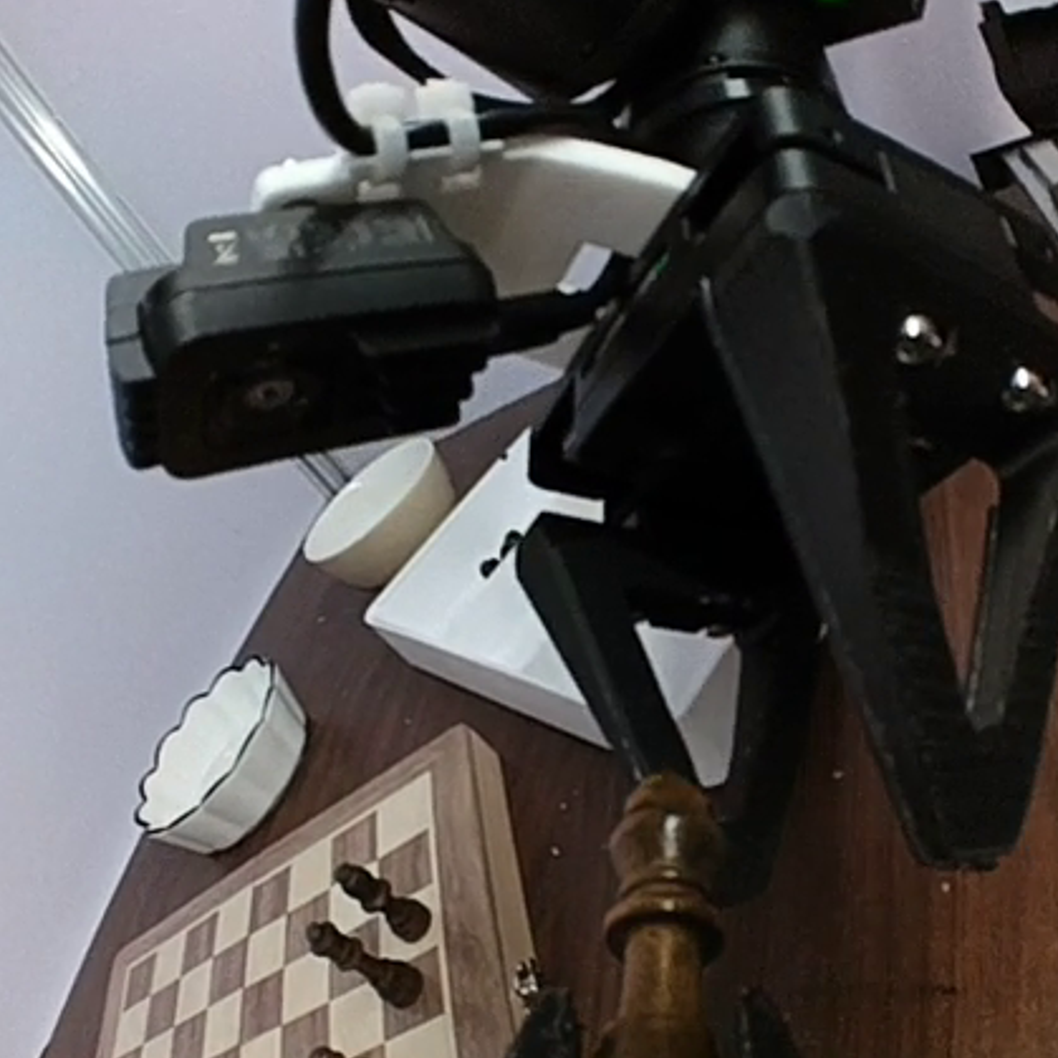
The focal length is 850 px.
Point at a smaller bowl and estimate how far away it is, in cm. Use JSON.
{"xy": [400, 526], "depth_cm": 51.9}
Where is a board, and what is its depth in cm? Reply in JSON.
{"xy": [220, 1003], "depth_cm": 32.9}
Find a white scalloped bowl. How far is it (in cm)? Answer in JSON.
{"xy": [231, 778], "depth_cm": 43.9}
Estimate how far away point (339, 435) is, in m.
0.12
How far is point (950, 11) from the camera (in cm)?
49.3
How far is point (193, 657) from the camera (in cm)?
68.5
